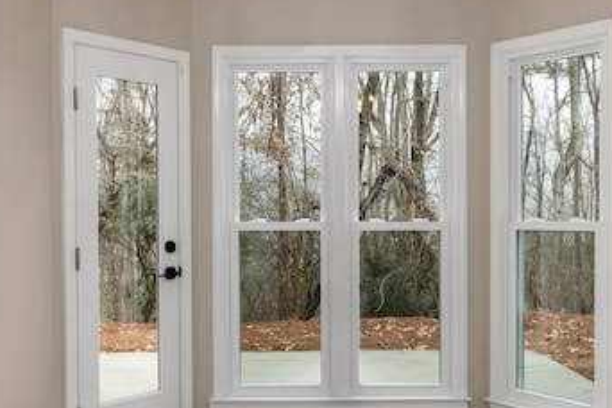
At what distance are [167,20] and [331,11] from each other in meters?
0.88

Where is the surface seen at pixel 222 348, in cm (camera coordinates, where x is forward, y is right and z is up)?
(407, -45, -79)

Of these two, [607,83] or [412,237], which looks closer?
[607,83]

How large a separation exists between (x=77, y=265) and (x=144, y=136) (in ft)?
2.45

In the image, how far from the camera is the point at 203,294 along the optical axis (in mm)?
4072

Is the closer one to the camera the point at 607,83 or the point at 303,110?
the point at 607,83

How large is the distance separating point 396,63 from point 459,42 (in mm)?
357

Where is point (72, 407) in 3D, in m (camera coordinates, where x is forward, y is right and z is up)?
(3.54, -1.09, -0.96)

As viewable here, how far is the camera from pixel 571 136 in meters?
3.70

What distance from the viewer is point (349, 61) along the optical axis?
407 cm

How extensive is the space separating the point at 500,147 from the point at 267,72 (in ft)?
4.38

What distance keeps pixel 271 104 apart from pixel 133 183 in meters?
0.87

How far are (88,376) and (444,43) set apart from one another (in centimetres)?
251

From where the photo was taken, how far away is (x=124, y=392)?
377cm

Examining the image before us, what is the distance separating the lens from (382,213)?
4.09 m

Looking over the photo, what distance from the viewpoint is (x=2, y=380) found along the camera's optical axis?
2.99 m

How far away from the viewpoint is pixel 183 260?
4.00m

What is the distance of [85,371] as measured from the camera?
360cm

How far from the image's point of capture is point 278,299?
4111 mm

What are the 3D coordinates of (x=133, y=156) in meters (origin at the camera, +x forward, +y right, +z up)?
(3.81, -0.87, 0.24)
